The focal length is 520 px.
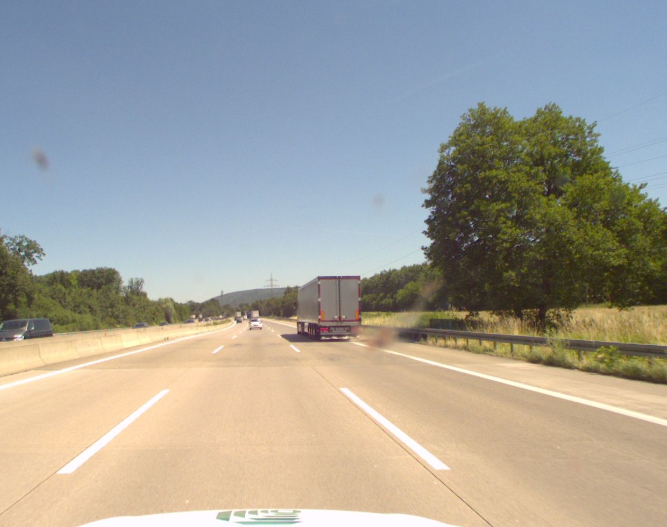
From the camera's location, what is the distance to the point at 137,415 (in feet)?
25.1

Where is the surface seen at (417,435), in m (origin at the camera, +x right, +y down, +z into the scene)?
(1.02, 2.17, 6.73)

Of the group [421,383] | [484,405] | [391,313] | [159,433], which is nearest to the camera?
[159,433]

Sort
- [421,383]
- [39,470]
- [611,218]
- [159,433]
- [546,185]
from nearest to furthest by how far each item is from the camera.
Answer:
[39,470]
[159,433]
[421,383]
[611,218]
[546,185]

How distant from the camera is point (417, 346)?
86.8ft

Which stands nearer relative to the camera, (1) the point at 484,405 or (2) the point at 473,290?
(1) the point at 484,405

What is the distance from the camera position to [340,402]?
9102mm

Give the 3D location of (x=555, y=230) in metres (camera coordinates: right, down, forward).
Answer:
(11.07, -1.50, 29.34)

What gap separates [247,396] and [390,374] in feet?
16.7

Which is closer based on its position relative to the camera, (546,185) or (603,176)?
(603,176)

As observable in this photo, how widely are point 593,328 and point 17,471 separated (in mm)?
18499

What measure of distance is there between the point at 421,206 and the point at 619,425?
27.2 m

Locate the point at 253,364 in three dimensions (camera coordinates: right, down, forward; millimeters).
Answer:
(-2657, 3243, 16383)

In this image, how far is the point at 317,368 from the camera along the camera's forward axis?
15.2 metres

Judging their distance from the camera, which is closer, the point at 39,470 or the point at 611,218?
the point at 39,470

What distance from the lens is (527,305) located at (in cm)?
3293

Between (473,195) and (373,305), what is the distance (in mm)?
8026

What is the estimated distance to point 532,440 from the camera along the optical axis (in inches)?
256

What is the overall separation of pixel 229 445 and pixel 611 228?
1100 inches

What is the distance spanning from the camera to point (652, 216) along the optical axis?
2886 cm

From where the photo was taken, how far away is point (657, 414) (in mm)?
8269

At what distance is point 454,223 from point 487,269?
10.2 ft

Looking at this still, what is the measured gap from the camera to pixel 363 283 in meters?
30.9
